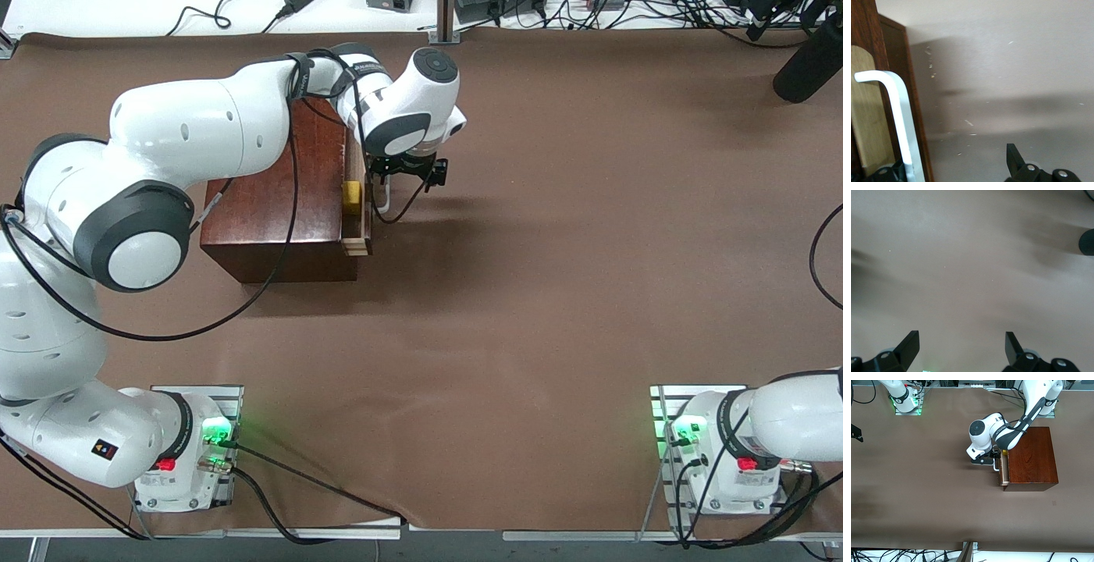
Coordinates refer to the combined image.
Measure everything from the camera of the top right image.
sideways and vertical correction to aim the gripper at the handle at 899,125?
Left 1.8 in; up 1.7 in
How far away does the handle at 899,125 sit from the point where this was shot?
4.3 in
